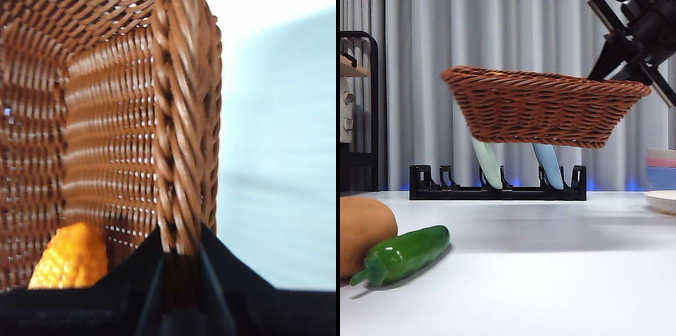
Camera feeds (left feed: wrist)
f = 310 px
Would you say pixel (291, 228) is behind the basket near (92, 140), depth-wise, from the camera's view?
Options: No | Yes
Yes
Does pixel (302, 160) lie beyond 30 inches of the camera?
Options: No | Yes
No
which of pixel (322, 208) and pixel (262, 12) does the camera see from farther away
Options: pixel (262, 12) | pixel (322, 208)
pixel (262, 12)
